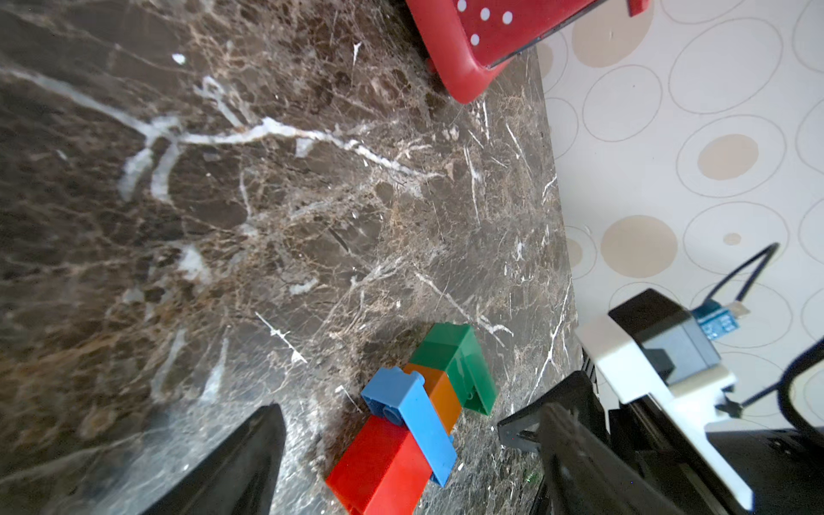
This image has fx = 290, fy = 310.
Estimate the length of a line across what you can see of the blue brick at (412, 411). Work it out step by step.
Real size ≈ 6.9 cm
Edges: (376, 372), (456, 459)
Apparent size = √((456 - 376)² + (459 - 372)²) = 118 px
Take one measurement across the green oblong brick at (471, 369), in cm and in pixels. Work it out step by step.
Real size ≈ 6.9 cm
Edges: (428, 333), (497, 391)
Apparent size = √((497 - 428)² + (391 - 333)²) = 90 px
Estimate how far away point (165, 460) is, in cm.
10.4
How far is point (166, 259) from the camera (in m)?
0.11
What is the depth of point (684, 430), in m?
0.14
